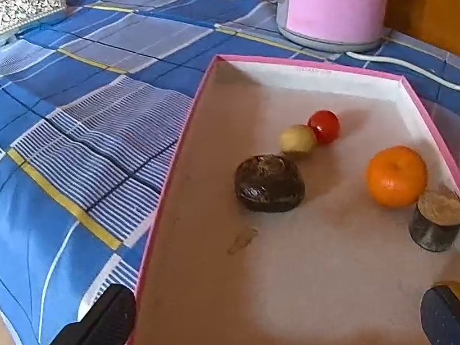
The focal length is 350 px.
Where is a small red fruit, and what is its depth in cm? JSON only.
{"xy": [324, 125], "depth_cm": 25.9}
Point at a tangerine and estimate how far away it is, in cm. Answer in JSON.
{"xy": [396, 176], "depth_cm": 20.9}
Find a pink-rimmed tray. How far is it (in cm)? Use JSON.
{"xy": [191, 130], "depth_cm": 23.6}
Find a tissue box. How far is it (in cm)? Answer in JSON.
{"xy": [19, 9], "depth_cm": 41.0}
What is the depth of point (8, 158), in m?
0.232
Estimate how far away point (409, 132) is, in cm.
29.7
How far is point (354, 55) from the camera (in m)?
0.409
